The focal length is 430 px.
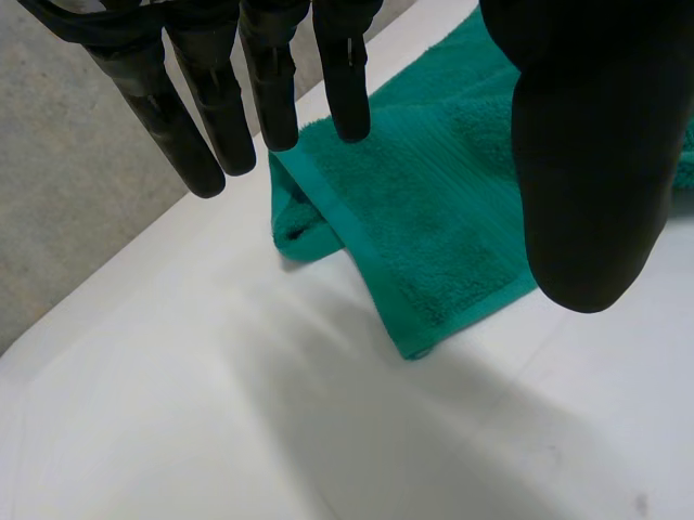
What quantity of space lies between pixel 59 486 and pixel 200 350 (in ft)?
0.469

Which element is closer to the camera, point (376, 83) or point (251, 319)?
point (251, 319)

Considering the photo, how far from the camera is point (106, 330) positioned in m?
0.442

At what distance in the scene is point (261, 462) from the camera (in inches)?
10.86

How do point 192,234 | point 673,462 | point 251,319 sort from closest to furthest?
1. point 673,462
2. point 251,319
3. point 192,234

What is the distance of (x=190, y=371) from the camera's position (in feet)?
1.179

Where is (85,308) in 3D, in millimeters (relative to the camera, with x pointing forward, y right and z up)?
(492, -306, -52)

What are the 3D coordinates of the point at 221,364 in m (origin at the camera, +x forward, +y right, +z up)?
(0.350, -0.104, -0.083)

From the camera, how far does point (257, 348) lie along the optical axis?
1.134 feet

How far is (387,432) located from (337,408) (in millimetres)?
40

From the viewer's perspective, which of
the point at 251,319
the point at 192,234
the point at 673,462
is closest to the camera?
the point at 673,462

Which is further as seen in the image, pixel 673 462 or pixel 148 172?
pixel 148 172

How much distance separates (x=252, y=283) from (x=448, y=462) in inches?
9.81

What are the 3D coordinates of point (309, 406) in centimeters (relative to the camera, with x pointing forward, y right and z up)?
(28.7, -2.6, -9.7)

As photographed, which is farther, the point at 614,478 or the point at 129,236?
the point at 129,236

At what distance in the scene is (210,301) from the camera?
412mm

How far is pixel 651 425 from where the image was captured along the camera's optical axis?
0.621 feet

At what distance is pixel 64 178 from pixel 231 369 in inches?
14.39

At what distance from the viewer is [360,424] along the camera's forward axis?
26.1cm

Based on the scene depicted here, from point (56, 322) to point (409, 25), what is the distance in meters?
0.643

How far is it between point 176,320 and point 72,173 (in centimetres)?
26.5

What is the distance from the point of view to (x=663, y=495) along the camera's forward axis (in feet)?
0.564

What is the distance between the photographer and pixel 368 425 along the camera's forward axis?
25.8cm
